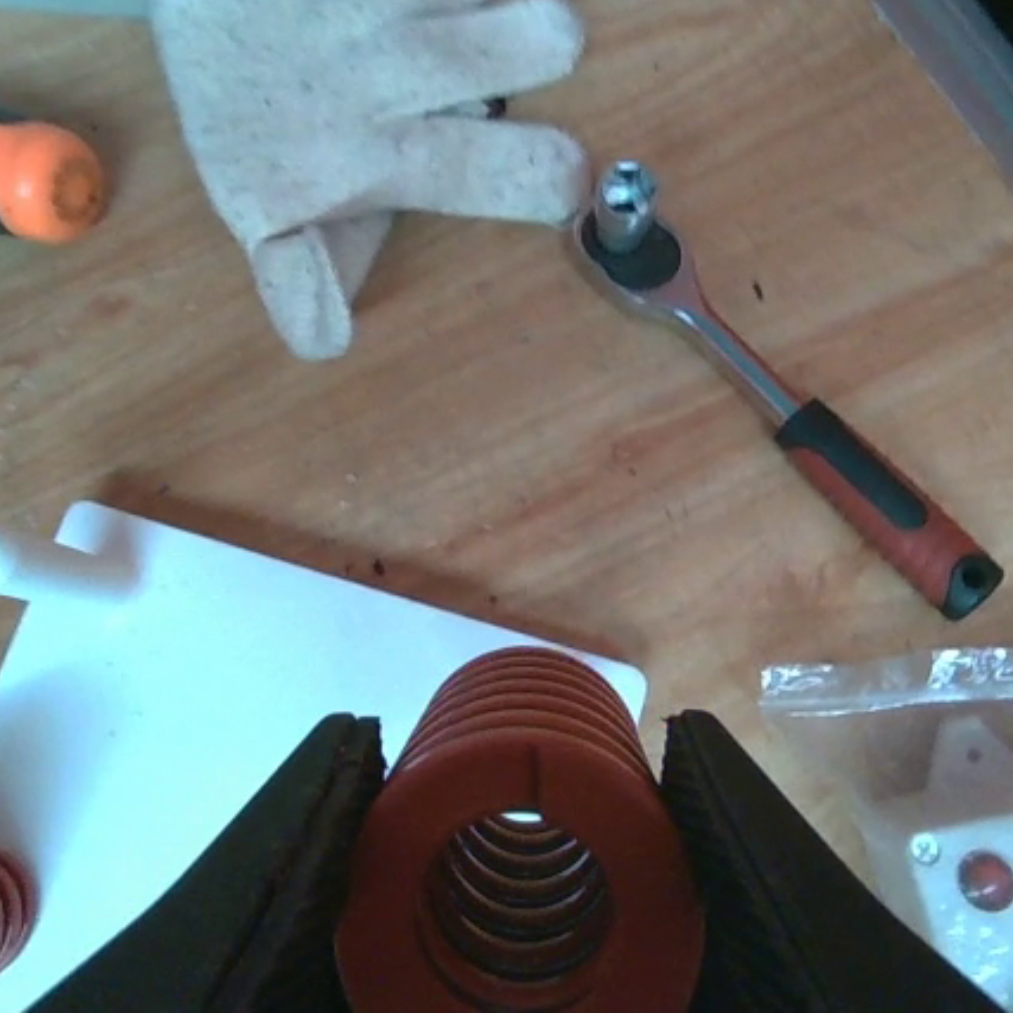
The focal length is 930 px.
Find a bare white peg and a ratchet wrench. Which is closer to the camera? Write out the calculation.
Bare white peg: pixel (3, 561), depth: about 18.3 cm
Ratchet wrench: pixel (776, 390), depth: about 25.2 cm
Depths: 18.3 < 25.2
Closer: bare white peg
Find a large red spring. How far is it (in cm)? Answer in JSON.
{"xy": [520, 850], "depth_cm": 10.0}
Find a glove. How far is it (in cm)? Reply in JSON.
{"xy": [359, 88], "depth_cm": 27.2}
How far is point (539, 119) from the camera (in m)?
0.29
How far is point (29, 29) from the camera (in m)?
0.30
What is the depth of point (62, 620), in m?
0.24
